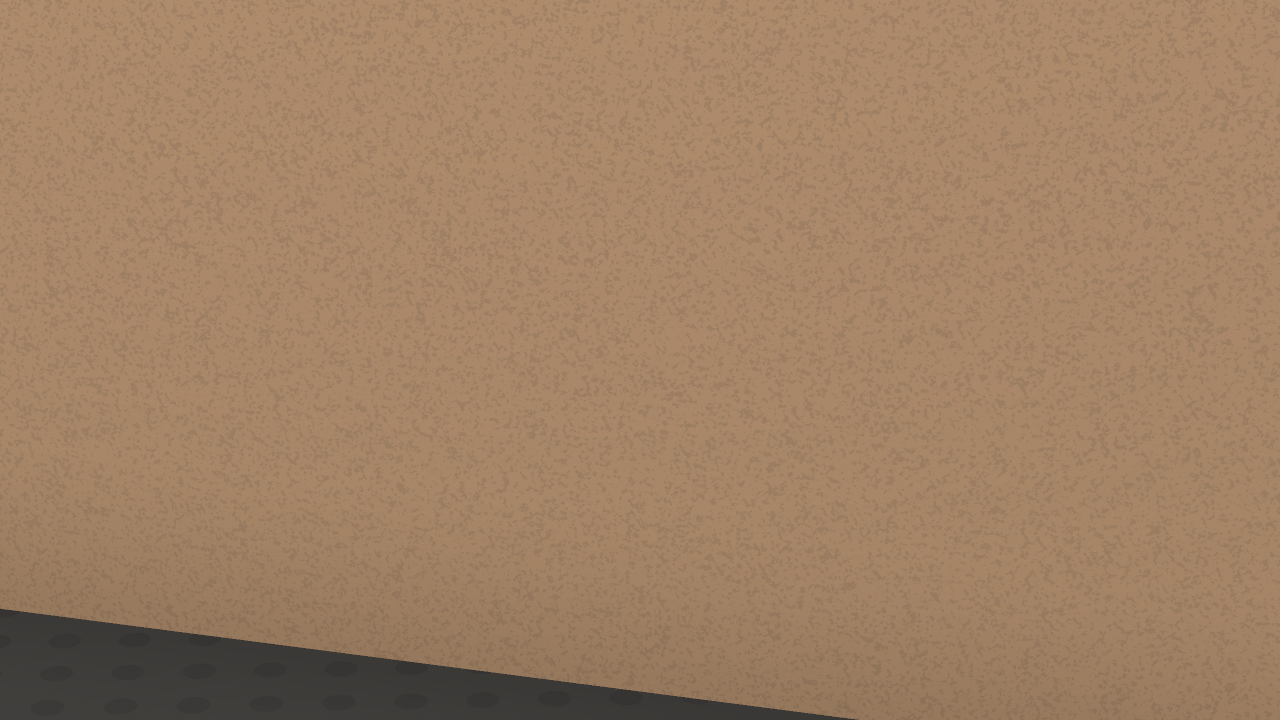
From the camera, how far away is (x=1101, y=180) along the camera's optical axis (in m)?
0.53

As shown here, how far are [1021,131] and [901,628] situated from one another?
0.354ft

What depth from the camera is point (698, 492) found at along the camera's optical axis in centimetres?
57.0

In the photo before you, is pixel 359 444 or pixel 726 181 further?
pixel 359 444

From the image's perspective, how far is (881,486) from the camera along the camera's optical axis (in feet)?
1.84

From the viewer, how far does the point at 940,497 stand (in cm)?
55.8

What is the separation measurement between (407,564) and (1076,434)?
144mm

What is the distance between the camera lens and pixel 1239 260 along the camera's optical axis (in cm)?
52.6

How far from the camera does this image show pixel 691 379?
561 mm

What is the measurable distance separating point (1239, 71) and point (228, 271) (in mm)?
207

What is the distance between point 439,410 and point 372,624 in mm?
53

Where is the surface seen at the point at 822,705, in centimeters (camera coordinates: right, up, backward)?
(3.8, -7.1, -58.1)

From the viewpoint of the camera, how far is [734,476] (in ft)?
1.86

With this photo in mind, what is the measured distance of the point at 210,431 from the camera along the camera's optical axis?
0.59 metres

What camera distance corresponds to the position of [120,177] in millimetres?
575

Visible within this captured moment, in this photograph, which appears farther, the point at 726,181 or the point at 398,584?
the point at 398,584

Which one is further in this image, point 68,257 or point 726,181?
point 68,257

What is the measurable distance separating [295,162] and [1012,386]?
150 millimetres

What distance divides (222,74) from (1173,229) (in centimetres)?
18.9

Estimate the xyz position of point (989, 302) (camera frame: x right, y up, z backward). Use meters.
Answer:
(0.067, 0.011, -0.541)

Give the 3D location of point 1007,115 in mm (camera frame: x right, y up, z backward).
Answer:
(69, 46, -527)
